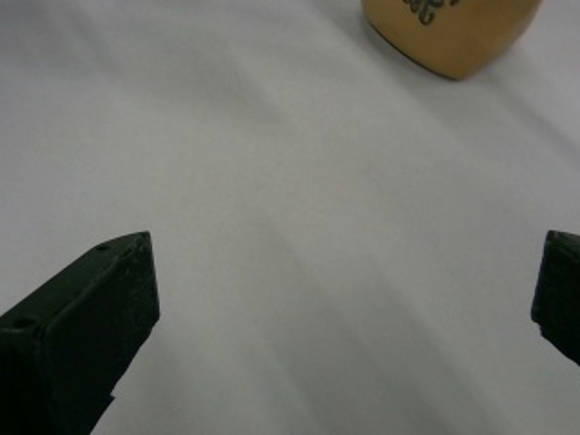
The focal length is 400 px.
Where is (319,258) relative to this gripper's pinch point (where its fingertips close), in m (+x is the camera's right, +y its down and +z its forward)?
(-0.002, 0.009, 0.037)

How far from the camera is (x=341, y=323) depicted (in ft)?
0.453

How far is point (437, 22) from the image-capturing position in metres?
0.167

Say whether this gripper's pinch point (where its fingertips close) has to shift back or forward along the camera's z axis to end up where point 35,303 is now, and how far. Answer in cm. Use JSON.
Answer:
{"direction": "back", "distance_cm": 4.7}

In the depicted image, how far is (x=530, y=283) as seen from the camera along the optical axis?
0.145 meters

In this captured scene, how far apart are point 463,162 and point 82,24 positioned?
201 millimetres

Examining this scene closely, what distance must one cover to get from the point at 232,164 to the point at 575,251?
0.414 feet

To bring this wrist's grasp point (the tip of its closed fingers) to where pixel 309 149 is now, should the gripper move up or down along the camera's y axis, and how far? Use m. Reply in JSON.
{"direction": "up", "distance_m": 0.036}

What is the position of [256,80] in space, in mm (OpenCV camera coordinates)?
(-16, -66, 190)

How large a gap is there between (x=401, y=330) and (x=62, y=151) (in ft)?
0.509

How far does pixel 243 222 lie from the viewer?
0.156 metres

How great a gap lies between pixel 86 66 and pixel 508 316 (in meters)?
0.215

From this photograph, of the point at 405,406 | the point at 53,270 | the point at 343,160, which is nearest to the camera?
the point at 405,406

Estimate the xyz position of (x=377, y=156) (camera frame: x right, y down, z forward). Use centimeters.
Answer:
(3.9, -2.6, 17.1)

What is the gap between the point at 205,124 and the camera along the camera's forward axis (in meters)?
0.177

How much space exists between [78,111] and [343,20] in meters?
0.140

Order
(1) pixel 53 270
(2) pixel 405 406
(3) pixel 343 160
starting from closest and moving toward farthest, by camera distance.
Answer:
(2) pixel 405 406
(1) pixel 53 270
(3) pixel 343 160

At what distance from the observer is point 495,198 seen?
0.531 ft

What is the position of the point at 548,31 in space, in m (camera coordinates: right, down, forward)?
(0.143, -0.103, 0.210)

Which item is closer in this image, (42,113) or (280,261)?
(280,261)

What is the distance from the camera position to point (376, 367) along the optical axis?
5.18 inches

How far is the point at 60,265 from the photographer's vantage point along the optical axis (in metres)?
0.147

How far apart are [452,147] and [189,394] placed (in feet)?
0.475

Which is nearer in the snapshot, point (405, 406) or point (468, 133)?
point (405, 406)

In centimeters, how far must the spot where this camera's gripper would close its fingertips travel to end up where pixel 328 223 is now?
4.4

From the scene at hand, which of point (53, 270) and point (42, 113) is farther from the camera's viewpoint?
point (42, 113)

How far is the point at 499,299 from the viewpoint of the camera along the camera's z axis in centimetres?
14.2
